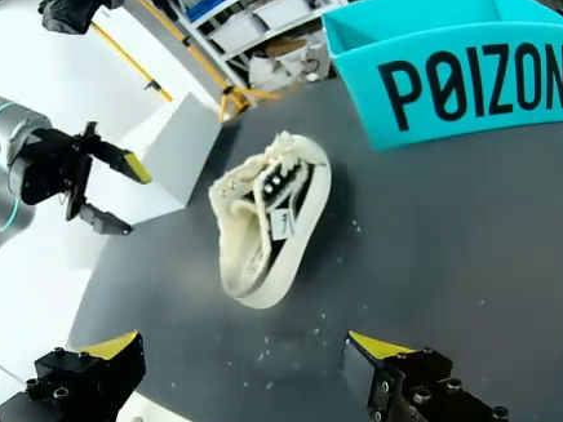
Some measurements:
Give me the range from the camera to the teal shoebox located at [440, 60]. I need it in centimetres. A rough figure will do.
19 cm
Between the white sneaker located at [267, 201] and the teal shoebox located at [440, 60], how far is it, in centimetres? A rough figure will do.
27 cm
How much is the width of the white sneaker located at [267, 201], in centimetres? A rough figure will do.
14 cm
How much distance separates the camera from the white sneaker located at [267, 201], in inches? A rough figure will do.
12 in
